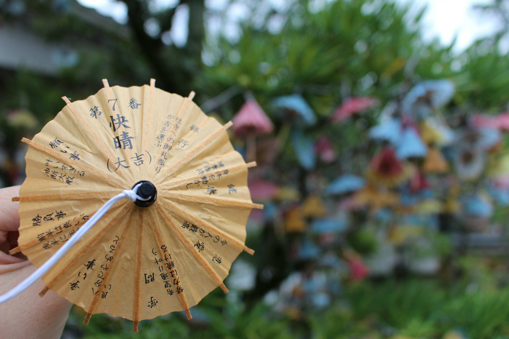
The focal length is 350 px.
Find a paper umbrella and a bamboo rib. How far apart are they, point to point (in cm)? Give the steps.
Paper umbrella: at (141, 227), depth ≈ 14.3 cm
Bamboo rib: at (137, 279), depth ≈ 14.4 cm
Gap in the image plane ≈ 2.1 cm
Depth gap = 14.4 - 14.3 = 0.1 cm
Straight-line distance = √(gap in the image plane² + depth gap²) = √(2.1² + 0.1²) = 2.1 cm
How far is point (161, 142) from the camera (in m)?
0.154
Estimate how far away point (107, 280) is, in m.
0.144
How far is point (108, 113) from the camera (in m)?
0.151
